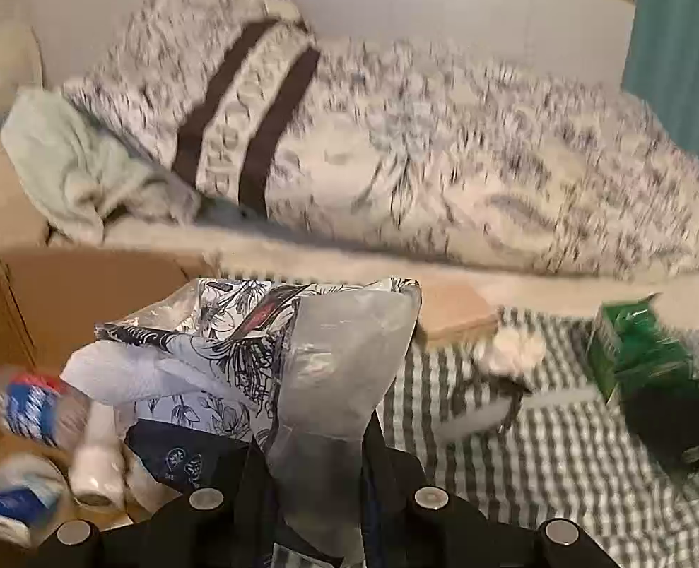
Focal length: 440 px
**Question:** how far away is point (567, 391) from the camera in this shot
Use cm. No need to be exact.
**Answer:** Somewhere near 43 centimetres.

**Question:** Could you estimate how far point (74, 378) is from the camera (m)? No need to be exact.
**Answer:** About 0.11 metres from the camera.

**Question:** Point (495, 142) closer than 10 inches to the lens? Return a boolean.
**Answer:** false

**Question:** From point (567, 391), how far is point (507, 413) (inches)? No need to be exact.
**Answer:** Roughly 4 inches in a straight line.

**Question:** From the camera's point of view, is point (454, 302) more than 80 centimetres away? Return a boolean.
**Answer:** false

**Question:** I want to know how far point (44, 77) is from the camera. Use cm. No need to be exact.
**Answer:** Approximately 119 centimetres.

